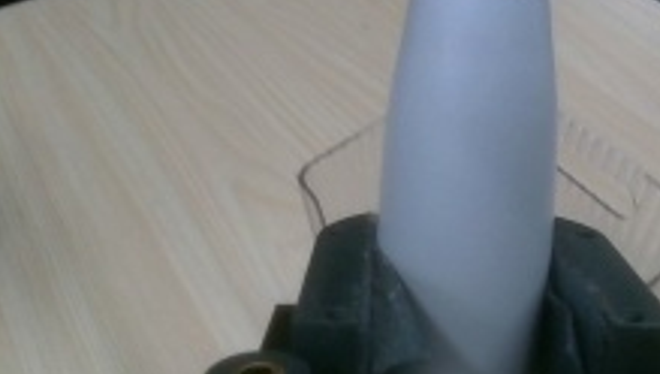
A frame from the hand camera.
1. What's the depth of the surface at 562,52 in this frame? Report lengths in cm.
Its depth is about 45.0 cm.
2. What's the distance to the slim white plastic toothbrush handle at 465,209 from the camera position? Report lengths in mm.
Around 81 mm.
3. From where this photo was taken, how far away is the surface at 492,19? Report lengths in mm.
Somewhere near 78 mm.
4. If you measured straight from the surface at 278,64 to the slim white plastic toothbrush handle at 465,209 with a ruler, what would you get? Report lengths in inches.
Somewhere around 15.7 in.
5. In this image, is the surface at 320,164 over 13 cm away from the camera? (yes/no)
Yes
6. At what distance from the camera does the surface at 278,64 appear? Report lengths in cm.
The camera is 46.6 cm from the surface at 278,64.
